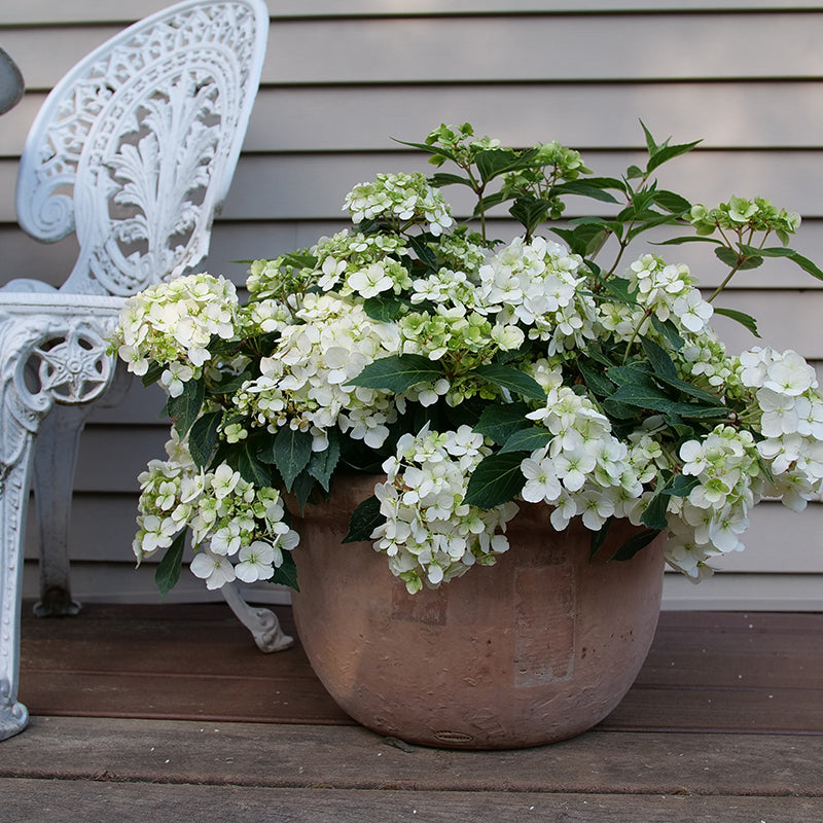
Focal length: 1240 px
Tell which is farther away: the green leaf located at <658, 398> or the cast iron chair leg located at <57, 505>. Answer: The cast iron chair leg
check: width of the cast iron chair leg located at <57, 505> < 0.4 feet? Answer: Yes
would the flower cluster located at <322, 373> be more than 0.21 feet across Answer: Yes
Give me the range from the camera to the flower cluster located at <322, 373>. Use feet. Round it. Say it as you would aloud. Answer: Four feet
